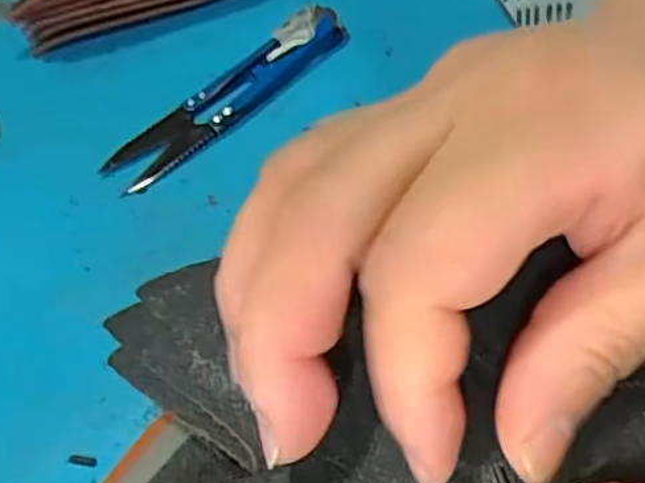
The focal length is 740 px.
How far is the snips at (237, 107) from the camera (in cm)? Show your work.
Edge pixels: (124, 193), (344, 25)
Actual span ≈ 10.3 cm
Span in pixels = √((344 - 124)² + (193 - 25)²) = 277 px
Depth = focal length × actual span / span in pixels = 740 × 10.3 / 277 = 27.5 cm
